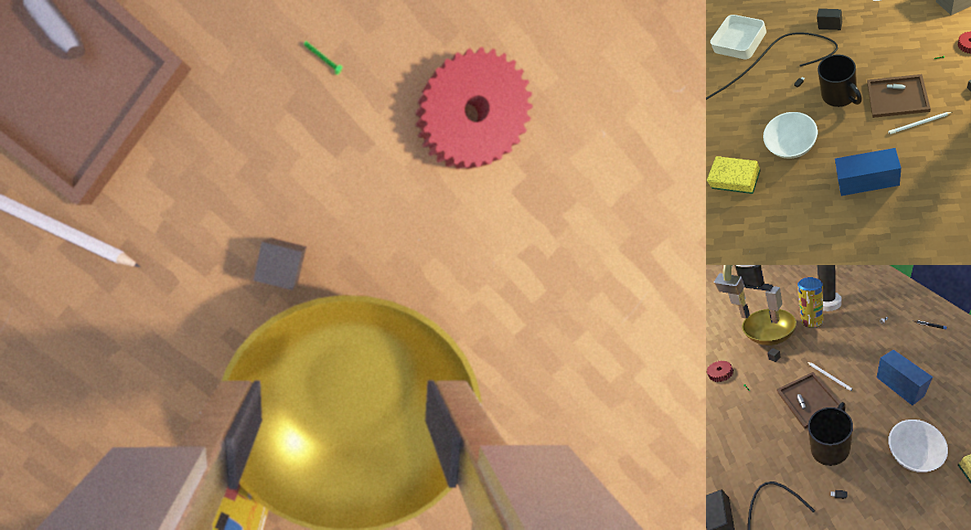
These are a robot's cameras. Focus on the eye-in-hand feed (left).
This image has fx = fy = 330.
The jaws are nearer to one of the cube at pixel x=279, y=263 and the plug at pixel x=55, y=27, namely the cube.
